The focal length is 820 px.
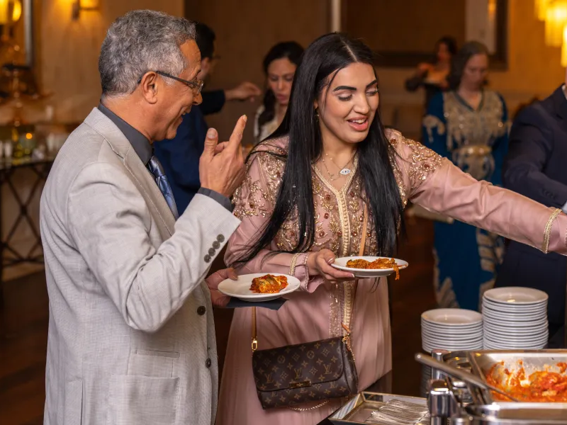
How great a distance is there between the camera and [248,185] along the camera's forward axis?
216cm

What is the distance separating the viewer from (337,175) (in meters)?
2.21

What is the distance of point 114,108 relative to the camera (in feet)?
5.07

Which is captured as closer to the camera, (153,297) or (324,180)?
(153,297)

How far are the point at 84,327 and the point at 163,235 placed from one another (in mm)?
221

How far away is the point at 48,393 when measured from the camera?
165 centimetres

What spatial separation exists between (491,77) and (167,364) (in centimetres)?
1022

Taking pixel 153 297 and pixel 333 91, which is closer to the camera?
pixel 153 297

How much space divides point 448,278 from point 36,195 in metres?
3.70

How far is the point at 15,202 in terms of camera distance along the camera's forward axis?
6.50 metres

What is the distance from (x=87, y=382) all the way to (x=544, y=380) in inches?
33.8

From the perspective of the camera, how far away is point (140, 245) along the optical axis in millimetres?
1376

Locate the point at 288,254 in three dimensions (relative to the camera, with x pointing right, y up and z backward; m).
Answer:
(0.01, -0.11, -2.10)

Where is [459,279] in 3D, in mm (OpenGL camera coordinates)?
(1003, -381, -4616)

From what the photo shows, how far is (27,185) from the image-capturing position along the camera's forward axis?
6.60 meters

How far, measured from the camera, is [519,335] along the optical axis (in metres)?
2.26

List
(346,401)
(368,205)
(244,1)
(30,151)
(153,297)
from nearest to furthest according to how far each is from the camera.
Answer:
(153,297)
(346,401)
(368,205)
(30,151)
(244,1)

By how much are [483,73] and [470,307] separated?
144cm

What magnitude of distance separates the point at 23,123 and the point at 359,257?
4.86m

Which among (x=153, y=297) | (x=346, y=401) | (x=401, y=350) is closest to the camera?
(x=153, y=297)

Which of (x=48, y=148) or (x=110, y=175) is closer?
(x=110, y=175)

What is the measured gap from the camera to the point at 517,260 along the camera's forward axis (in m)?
2.91

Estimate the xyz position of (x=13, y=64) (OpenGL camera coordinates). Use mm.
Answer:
(-2069, 1131, -6312)
